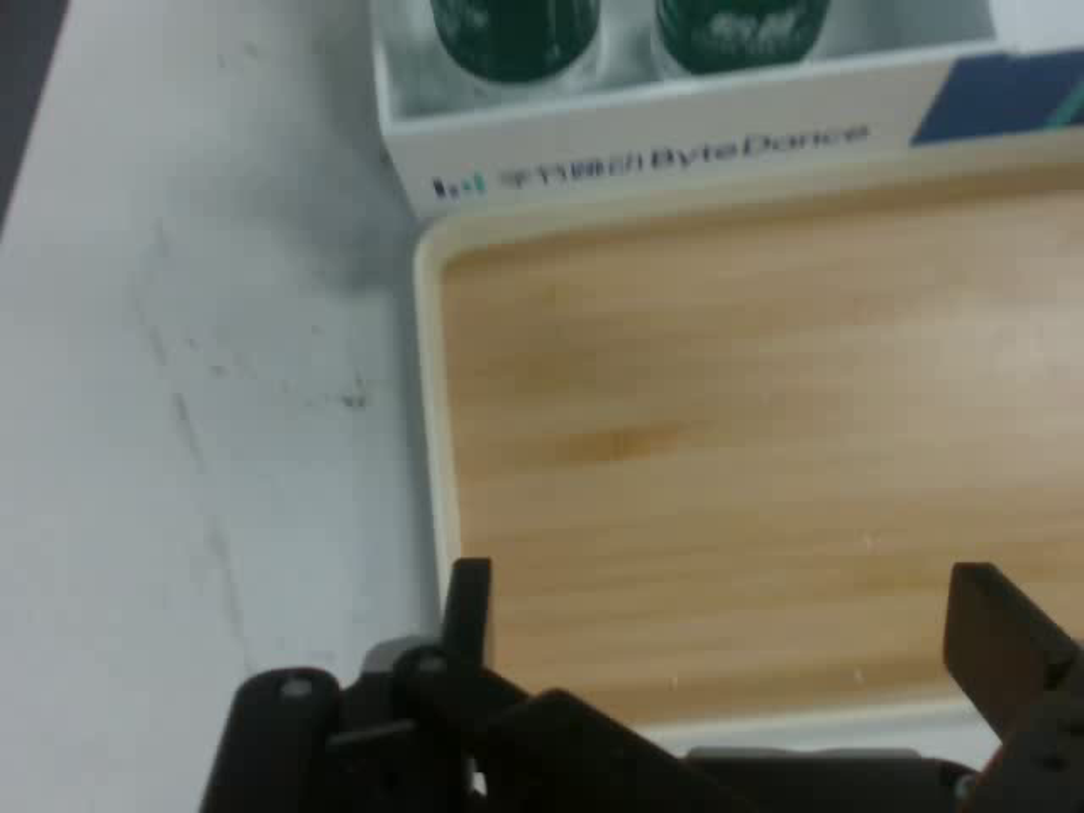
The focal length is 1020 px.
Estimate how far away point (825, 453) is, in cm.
36.0
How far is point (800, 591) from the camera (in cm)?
35.0
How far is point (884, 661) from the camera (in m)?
0.342
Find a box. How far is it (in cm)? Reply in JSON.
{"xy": [905, 75], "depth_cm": 31.8}
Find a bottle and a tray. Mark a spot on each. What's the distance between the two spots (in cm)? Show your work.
Bottle: pixel (702, 38), depth ≈ 33.8 cm
Tray: pixel (732, 415), depth ≈ 36.5 cm
Gap in the image plane ≈ 12.5 cm
Depth gap = 36.5 - 33.8 = 2.7 cm
Total distance = √(gap in the image plane² + depth gap²) = √(12.5² + 2.7²) = 12.8 cm
